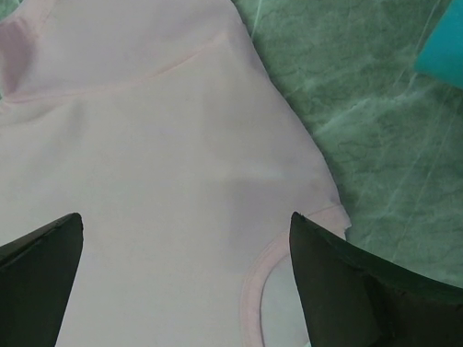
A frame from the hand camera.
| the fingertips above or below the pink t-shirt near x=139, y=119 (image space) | below |
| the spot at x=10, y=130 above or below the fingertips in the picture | above |
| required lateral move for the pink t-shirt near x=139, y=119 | left |
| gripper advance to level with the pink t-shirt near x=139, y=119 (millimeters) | 112 |
